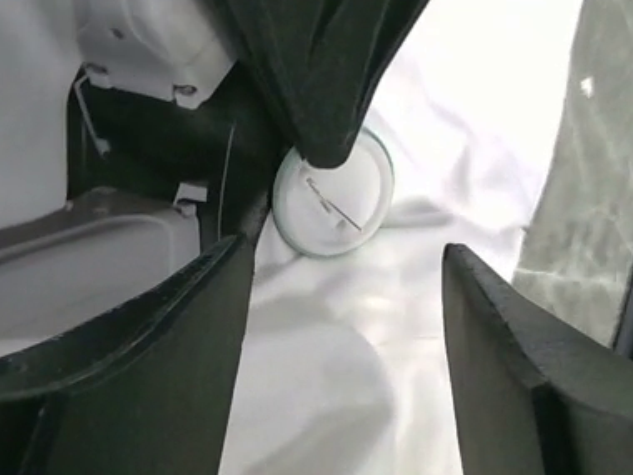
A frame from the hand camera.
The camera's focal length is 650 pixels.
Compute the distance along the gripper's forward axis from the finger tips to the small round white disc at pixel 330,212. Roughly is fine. 4 cm from the fingertips.
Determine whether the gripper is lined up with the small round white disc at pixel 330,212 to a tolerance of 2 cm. no
